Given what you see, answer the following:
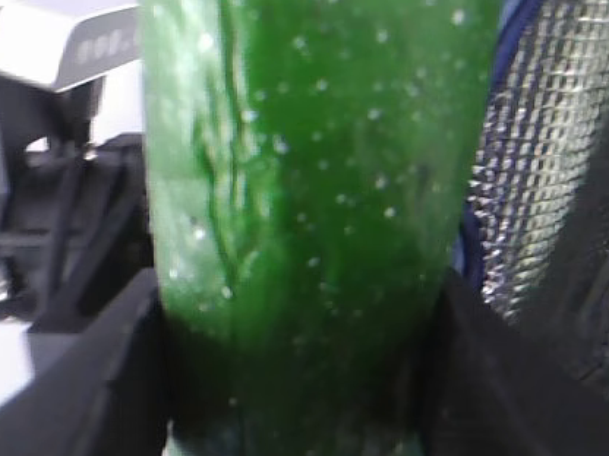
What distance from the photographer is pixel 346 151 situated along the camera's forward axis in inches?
3.13

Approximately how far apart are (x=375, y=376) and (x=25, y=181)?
0.670 ft

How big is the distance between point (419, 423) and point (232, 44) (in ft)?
0.238

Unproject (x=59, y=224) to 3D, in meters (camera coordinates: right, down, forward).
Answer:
(-0.084, -0.001, 0.246)

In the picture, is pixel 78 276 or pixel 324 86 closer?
pixel 324 86

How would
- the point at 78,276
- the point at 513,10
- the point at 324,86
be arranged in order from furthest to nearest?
the point at 78,276 → the point at 513,10 → the point at 324,86

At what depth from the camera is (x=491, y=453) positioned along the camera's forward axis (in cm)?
8.4

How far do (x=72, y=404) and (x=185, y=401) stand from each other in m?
0.027

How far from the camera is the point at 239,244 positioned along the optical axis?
0.278 ft

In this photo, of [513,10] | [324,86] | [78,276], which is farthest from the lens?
[78,276]

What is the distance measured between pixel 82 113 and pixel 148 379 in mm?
202

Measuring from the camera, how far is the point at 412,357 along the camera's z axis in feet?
0.345

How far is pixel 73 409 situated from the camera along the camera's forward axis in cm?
8.0

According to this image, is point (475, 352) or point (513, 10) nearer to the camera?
point (475, 352)

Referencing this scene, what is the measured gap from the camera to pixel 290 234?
0.083m

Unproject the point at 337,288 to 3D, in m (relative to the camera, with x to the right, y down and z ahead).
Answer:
(0.004, 0.007, 0.089)

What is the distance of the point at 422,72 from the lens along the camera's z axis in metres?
0.078

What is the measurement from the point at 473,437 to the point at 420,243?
0.024 m

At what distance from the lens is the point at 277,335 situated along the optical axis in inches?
3.60

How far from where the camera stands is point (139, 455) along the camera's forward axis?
97 millimetres

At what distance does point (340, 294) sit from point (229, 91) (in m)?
0.030

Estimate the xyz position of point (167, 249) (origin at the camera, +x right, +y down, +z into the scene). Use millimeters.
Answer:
(-18, 3, 93)

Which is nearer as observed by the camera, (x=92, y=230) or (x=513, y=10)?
(x=513, y=10)
